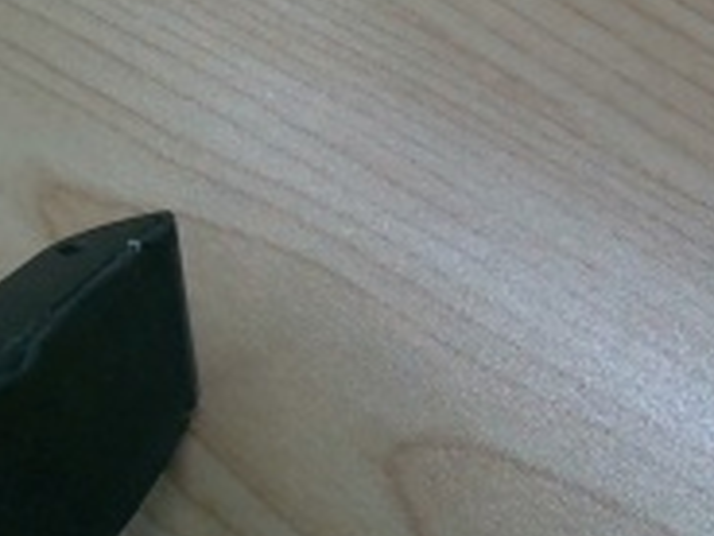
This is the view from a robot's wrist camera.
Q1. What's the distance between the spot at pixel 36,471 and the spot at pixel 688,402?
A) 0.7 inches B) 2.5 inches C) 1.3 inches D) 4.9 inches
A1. B

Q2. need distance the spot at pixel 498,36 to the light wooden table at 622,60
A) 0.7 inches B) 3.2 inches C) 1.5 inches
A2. A

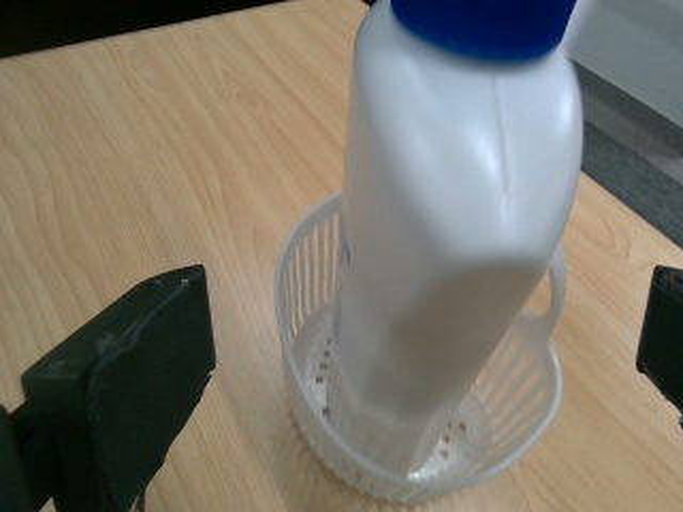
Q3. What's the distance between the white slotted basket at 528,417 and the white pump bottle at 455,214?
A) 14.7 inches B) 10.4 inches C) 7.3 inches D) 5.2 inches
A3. D

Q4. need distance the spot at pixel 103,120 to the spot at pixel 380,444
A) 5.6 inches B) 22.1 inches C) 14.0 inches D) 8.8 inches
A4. C

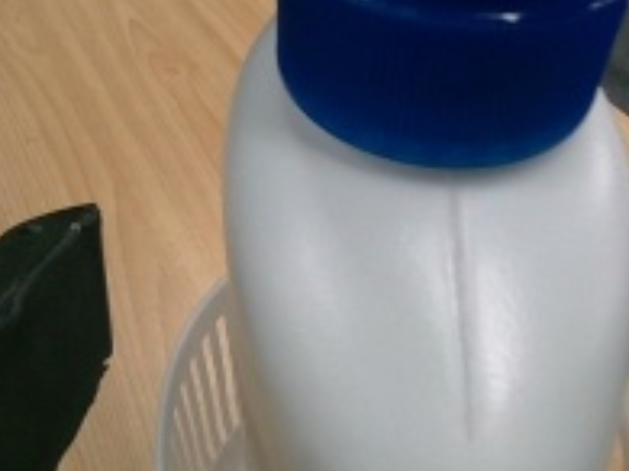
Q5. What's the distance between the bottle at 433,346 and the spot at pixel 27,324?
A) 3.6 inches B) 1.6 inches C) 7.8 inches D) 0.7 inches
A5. B

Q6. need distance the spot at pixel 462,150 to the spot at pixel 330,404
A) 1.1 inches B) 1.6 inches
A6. A

